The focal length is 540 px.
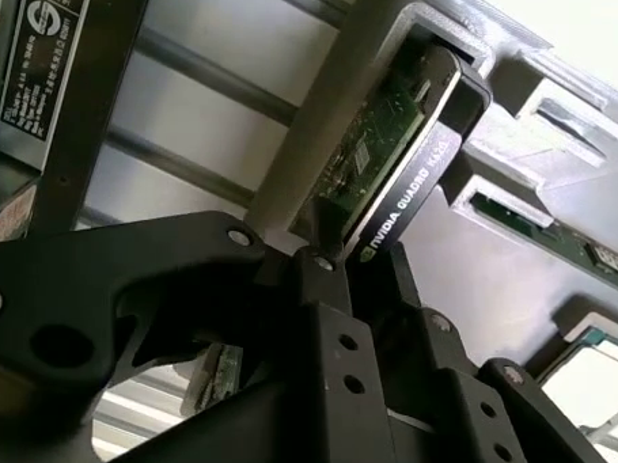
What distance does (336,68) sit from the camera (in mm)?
191

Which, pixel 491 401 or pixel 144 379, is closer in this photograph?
pixel 491 401

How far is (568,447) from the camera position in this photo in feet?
0.300

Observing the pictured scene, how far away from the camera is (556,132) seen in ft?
0.563

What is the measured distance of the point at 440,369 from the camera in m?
0.099

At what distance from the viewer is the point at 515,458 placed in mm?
80

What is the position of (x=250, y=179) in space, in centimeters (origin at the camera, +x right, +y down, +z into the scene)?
(-2.3, -2.0, 21.7)

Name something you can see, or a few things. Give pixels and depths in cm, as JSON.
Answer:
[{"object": "gpu", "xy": [401, 169], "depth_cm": 13.2}]

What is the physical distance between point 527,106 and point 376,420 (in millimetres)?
130

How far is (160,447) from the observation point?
6.3 cm

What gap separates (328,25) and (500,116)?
0.069 m

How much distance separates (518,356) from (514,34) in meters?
0.142

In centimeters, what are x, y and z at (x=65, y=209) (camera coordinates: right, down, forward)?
(-9.2, -0.8, 20.7)

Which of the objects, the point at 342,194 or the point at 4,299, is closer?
the point at 4,299

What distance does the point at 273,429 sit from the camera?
7.3 centimetres

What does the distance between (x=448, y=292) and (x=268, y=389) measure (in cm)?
16.5

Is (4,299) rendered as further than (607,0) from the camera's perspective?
No

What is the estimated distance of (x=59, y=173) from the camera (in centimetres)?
19.9
